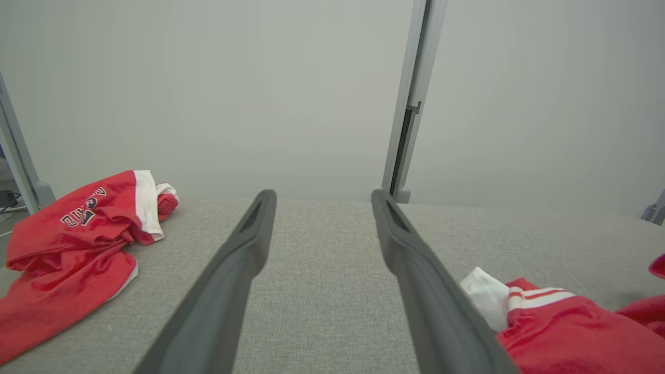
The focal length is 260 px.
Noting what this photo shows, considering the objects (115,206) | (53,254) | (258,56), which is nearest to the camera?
(53,254)

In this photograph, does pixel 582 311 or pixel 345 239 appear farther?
pixel 345 239

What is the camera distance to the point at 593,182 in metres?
0.824

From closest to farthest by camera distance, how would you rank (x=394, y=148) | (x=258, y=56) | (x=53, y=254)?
(x=53, y=254) < (x=258, y=56) < (x=394, y=148)

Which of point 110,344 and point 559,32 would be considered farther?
point 559,32

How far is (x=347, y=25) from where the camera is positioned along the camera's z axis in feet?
1.923

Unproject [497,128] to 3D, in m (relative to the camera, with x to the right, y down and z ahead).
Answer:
(0.483, -0.152, 0.726)

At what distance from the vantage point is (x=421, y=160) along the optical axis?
75.9 centimetres

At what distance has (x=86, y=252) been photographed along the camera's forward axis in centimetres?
23.5

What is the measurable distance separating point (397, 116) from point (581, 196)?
74.4 cm

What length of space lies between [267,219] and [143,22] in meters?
0.708

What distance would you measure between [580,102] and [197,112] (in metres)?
1.070

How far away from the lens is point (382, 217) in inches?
3.66

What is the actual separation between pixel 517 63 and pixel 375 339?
776mm

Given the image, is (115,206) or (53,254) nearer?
(53,254)

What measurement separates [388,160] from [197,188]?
56.0 cm

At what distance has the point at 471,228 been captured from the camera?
15.08 inches

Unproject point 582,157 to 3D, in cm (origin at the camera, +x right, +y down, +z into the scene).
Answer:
(80.7, -7.5, 78.2)

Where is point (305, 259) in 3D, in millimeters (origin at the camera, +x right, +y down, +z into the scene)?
(-31, 92, 293)

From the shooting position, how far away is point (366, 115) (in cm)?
67.8

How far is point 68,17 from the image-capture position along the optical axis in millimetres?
521

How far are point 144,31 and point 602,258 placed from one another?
37.00 inches

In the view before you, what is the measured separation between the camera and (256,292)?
0.247 metres
